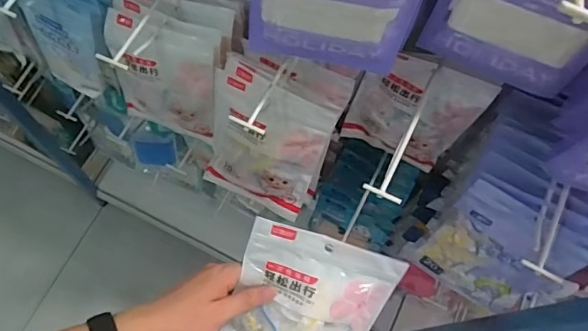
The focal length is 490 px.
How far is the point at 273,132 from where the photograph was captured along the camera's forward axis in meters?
0.622

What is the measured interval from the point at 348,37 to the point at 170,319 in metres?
0.330

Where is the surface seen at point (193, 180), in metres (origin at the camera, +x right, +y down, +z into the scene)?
(-0.278, 0.041, 1.319)

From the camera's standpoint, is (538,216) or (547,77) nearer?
(547,77)

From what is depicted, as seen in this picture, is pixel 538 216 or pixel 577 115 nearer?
pixel 577 115

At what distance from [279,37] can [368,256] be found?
0.238 metres

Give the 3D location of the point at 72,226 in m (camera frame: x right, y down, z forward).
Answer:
(-0.761, 0.208, 1.610)

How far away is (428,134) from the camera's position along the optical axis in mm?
722

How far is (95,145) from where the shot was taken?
57.06 inches

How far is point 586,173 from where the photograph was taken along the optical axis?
0.465 meters

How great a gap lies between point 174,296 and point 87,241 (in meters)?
1.261

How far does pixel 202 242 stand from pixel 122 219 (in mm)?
297

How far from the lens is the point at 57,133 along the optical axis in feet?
4.331

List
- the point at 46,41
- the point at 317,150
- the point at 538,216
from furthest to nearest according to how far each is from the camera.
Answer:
the point at 46,41 → the point at 317,150 → the point at 538,216

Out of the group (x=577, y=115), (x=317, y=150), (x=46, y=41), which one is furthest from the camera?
(x=46, y=41)

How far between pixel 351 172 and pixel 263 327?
422mm

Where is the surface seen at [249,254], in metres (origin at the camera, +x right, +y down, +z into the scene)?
(-0.048, 0.094, 0.506)

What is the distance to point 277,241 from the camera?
49.7cm

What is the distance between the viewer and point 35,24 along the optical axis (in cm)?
69.7

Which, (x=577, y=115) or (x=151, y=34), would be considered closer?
(x=577, y=115)

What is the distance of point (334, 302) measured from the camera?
51.1cm

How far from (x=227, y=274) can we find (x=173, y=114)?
33.0cm

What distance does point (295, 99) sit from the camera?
59.5cm
